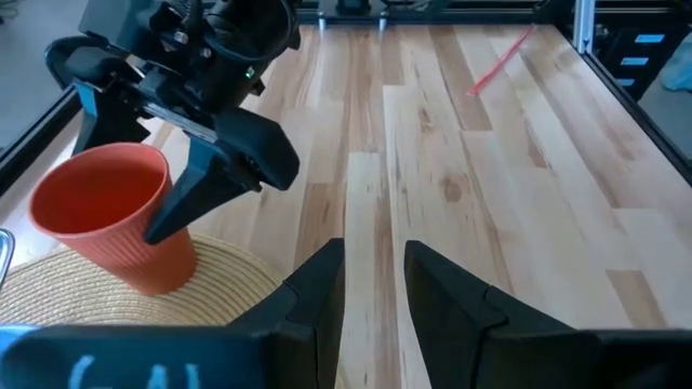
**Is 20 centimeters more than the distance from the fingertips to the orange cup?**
No.

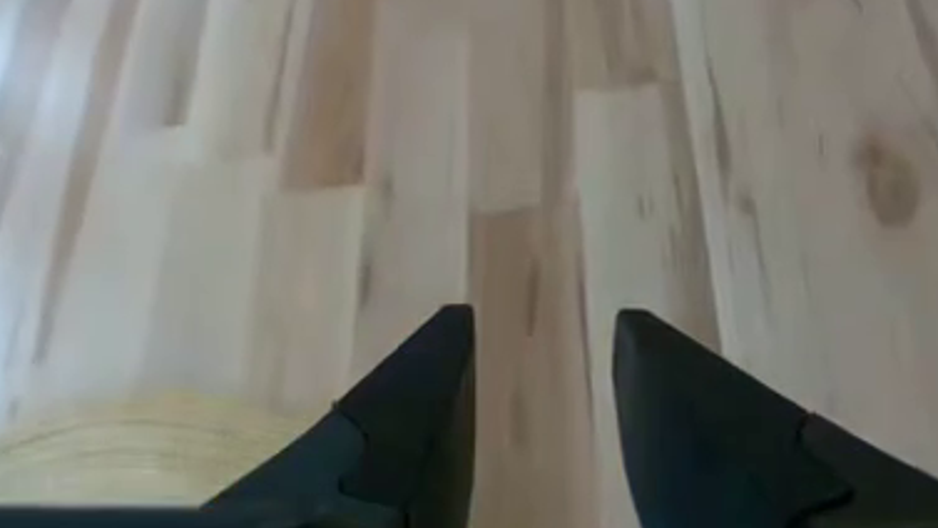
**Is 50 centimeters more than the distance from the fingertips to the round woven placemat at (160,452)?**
Yes.

